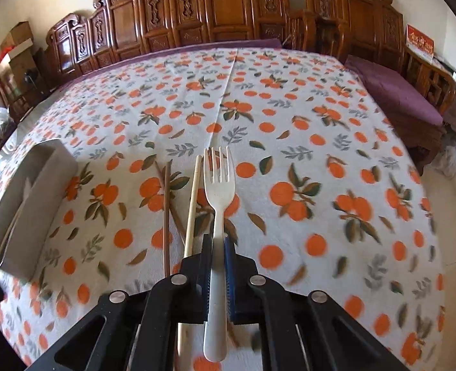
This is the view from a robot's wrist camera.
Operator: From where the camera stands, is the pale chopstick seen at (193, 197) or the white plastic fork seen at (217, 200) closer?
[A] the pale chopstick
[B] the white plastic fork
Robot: B
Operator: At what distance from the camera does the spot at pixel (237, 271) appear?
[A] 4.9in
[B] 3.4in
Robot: B
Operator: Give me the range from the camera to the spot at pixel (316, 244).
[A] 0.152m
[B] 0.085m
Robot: A
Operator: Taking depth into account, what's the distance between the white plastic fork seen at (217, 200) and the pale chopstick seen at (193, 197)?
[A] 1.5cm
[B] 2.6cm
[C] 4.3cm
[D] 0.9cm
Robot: C
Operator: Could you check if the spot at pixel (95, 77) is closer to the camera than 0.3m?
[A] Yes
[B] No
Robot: B
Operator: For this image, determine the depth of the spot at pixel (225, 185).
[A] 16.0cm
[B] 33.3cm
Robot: A
